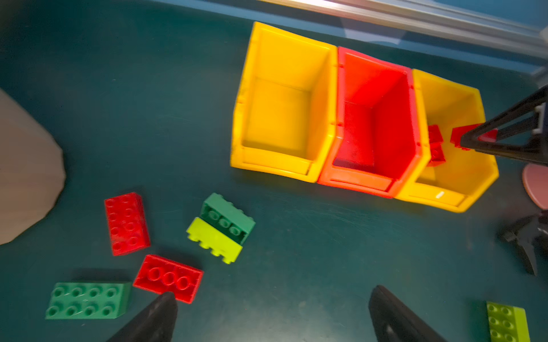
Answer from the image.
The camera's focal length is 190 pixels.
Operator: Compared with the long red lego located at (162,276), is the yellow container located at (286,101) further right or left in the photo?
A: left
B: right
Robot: B
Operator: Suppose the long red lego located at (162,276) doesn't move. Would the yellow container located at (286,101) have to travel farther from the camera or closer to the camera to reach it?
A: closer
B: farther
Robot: A
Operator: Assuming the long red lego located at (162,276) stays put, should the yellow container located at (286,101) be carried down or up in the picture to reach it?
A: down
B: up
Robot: A
